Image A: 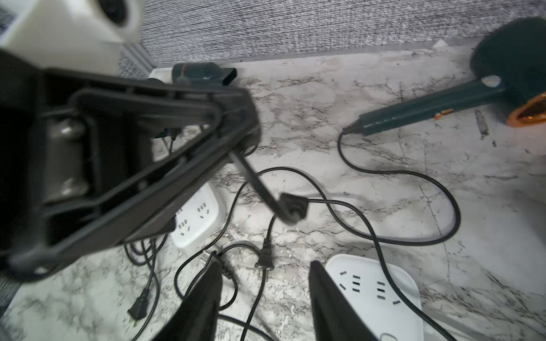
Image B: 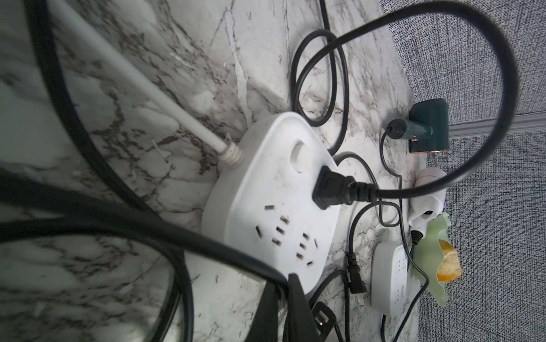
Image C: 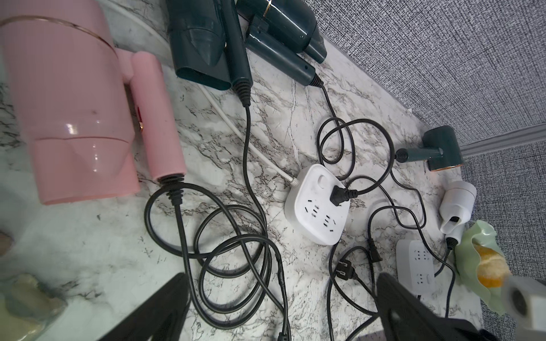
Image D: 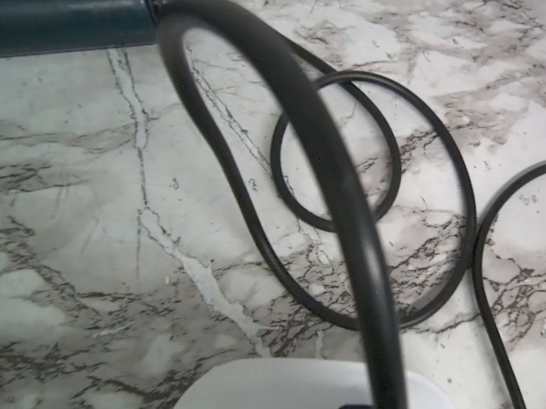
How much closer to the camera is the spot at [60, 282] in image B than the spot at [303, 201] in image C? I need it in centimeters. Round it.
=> 19 cm
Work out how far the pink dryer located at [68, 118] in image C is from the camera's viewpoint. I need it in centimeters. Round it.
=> 13 cm
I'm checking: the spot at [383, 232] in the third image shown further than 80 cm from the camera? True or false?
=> false
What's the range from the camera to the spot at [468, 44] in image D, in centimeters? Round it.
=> 22 cm
